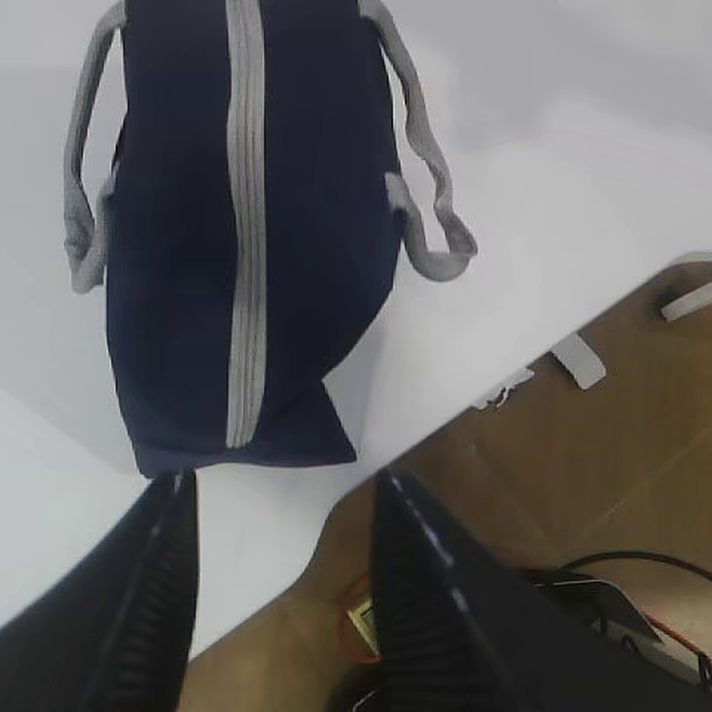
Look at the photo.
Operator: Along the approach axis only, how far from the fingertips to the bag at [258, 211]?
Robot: Close to 7.4 inches.
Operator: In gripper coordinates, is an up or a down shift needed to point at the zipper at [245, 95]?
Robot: Move the gripper up.
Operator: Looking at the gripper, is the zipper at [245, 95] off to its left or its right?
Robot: Left, I think.
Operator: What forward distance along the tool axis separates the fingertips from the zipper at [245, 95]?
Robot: I'd say 8.1 inches.
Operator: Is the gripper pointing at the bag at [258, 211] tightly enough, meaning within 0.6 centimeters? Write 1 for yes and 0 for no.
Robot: 0
